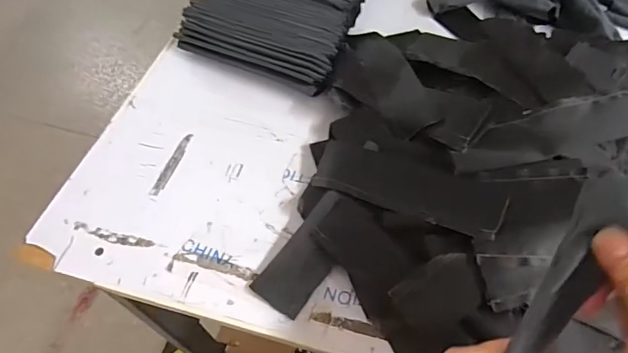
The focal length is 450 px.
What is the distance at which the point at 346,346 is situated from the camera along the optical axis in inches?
15.40

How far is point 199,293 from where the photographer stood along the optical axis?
424 millimetres

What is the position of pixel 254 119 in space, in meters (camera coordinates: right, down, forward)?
(-0.065, -0.065, 0.525)

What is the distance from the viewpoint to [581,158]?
1.319ft

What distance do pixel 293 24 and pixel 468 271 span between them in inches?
13.97

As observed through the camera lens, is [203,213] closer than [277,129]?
Yes

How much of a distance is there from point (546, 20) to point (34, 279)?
58.60 inches

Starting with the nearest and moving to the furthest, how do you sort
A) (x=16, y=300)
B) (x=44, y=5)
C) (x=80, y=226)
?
(x=80, y=226), (x=16, y=300), (x=44, y=5)

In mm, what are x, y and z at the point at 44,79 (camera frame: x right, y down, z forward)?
(-1136, -413, 2078)

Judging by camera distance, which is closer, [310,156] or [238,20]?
[310,156]

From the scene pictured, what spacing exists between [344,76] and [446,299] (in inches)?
10.69

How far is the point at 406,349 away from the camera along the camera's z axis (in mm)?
381

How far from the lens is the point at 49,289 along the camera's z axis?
1.42 metres

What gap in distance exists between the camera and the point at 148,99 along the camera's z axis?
53.8 centimetres

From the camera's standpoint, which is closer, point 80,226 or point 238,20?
point 80,226

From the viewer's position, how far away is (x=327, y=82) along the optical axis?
51.8cm

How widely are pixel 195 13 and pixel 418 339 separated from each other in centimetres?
44.5

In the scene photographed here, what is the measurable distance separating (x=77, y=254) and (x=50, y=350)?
903 millimetres

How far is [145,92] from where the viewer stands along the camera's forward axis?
545mm

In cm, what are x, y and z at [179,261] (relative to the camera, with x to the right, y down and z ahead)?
(-12.4, 7.9, 44.0)

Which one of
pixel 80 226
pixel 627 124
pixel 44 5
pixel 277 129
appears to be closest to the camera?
pixel 627 124

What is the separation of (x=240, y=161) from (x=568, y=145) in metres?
0.33

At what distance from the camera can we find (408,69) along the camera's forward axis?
502 millimetres
